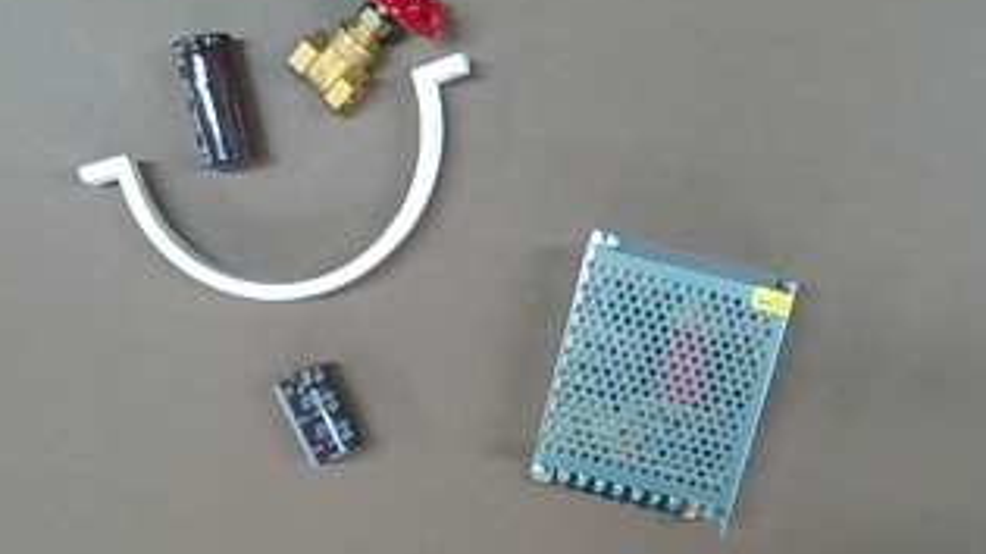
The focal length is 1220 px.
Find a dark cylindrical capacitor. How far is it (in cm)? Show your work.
Position in the image: (208, 57)
Edges: (202, 35), (234, 166)
Size in pixels = √((234 - 202)² + (166 - 35)²) = 135 px
Physical size ≈ 6.3 cm
Depth = focal length · physical size / size in pixels = 1220 · 6.3 / 135 = 56.9 cm
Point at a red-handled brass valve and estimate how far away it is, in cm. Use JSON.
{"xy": [333, 57], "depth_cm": 57.9}
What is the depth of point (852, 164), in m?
0.60
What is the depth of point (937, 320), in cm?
60.9
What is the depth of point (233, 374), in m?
0.64
